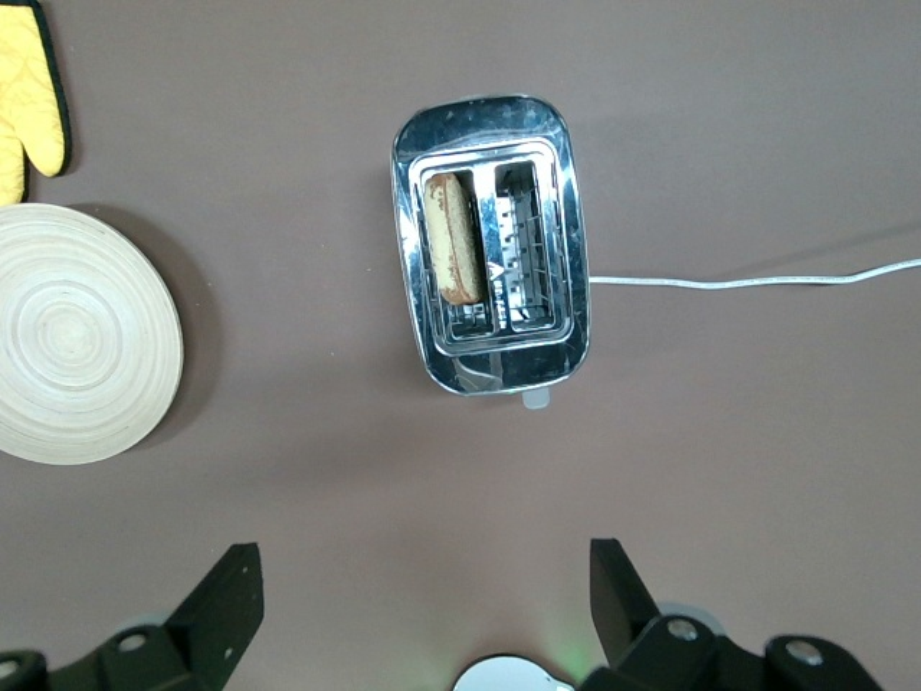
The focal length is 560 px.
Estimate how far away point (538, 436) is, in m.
0.685
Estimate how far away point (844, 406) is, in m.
0.672
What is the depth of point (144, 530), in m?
0.714
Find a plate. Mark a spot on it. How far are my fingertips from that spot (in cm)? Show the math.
Where the fingertips would meet: at (427, 550), depth: about 16.4 cm
Plate: at (91, 331), depth: about 65.6 cm
Ahead = object depth - fingertip depth = 65.6 - 16.4 = 49.2 cm
Right of the fingertips: about -43.2 cm
Down from the fingertips: about -7.9 cm
Distance = sqrt(ahead^2 + right^2 + down^2) = sqrt(49.2^2 + (-43.2)^2 + (-7.9)^2) = 65.9 cm
